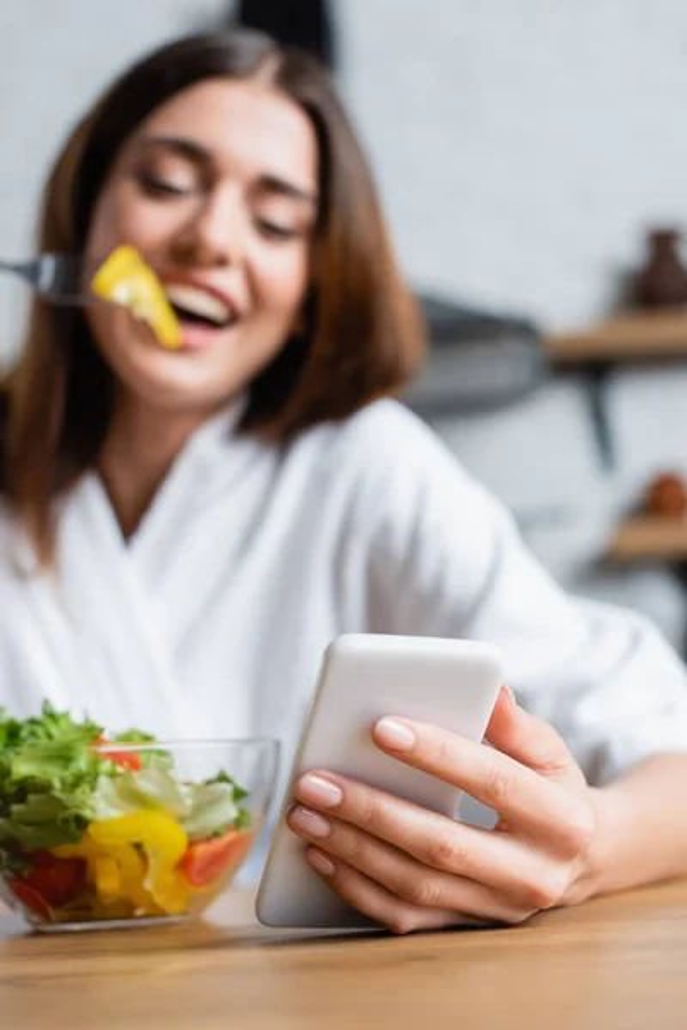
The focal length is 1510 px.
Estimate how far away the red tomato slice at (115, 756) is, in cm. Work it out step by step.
Endpoints: (98, 744), (142, 766)
Actual size ≈ 2.5 cm
Size in pixels = √((142 − 98)² + (766 − 744)²) = 49 px
Depth = focal length × actual size ÷ size in pixels = 1510 × 2.5 ÷ 49 = 77.0 cm
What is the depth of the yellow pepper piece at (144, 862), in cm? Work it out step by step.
Endpoints: (163, 811), (163, 913)
Actual size ≈ 5.2 cm
Size in pixels = 913 − 811 = 102 px
Depth = focal length × actual size ÷ size in pixels = 1510 × 5.2 ÷ 102 = 77.0 cm
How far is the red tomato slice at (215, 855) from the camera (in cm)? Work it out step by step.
Endpoints: (184, 876), (249, 832)
Actual size ≈ 4.3 cm
Size in pixels = √((249 − 184)² + (876 − 832)²) = 78 px
Depth = focal length × actual size ÷ size in pixels = 1510 × 4.3 ÷ 78 = 83.2 cm
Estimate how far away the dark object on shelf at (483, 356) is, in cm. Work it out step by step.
Endpoints: (413, 379), (543, 379)
Actual size ≈ 25.6 cm
Size in pixels = 543 − 413 = 130 px
Depth = focal length × actual size ÷ size in pixels = 1510 × 25.6 ÷ 130 = 297.4 cm
